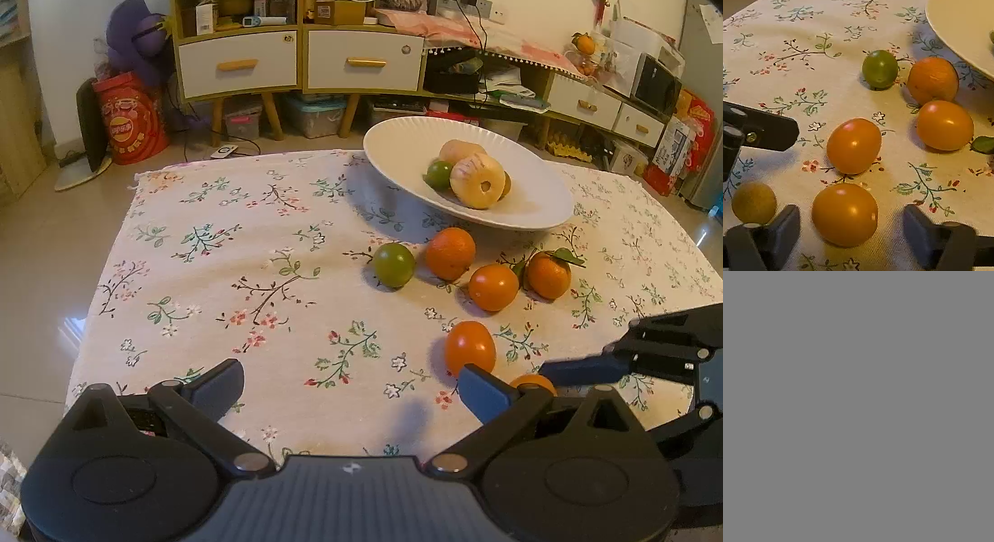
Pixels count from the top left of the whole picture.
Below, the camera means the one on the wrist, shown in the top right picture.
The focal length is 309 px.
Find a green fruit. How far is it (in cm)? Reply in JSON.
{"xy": [880, 68], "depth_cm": 22.9}
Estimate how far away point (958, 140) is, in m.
0.186
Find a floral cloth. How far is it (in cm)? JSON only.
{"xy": [812, 24], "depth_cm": 30.1}
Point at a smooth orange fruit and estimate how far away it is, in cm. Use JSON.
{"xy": [845, 214], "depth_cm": 15.1}
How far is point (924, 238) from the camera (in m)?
0.098
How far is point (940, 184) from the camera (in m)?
0.184
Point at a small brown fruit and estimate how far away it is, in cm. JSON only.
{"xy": [754, 203], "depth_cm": 16.3}
